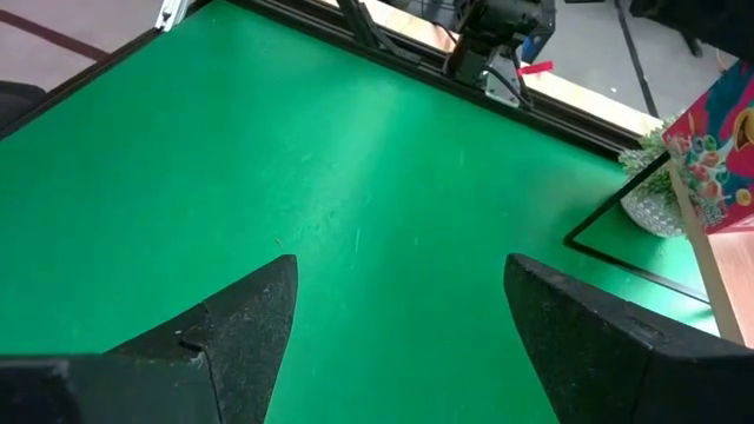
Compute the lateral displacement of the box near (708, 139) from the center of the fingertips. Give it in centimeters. right by 20.2
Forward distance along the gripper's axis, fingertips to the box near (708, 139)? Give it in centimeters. 14.6
